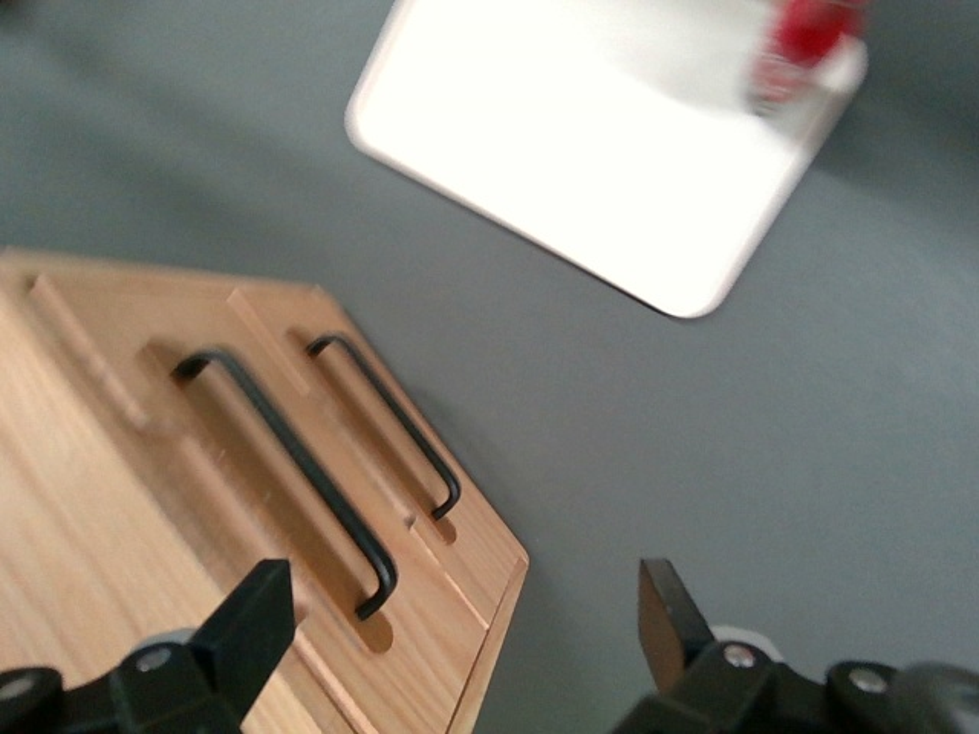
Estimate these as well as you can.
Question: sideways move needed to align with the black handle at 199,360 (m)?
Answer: left by 0.151

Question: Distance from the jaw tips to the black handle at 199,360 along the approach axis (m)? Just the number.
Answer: 0.167

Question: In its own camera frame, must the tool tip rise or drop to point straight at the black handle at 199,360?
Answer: up

